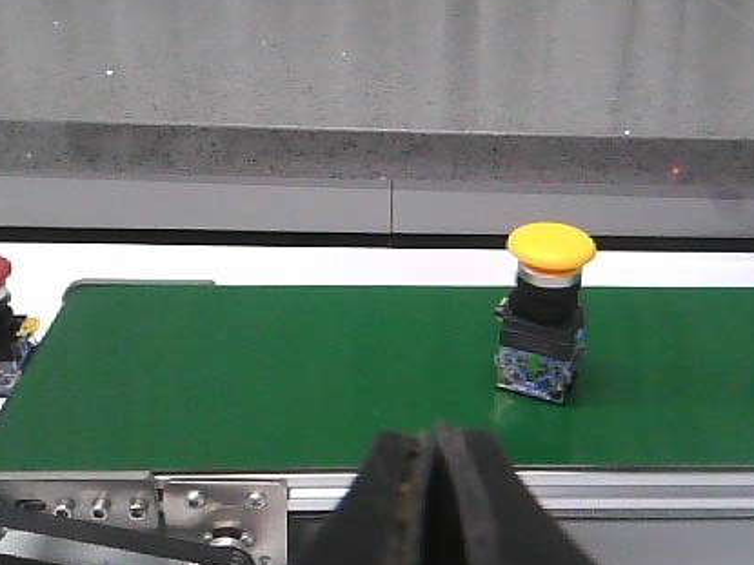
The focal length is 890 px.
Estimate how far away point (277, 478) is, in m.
0.359
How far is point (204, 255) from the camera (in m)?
0.657
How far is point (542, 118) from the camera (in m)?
0.660
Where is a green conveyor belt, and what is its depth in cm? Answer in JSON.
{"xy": [189, 378], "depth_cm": 41.0}
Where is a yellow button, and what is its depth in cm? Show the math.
Location: (553, 247)
Endpoints: (509, 247), (595, 247)
Span in pixels = 595 - 509 = 86 px
Real span ≈ 3.6 cm
Depth = focal length · real span / span in pixels = 890 · 3.6 / 86 = 37.3 cm
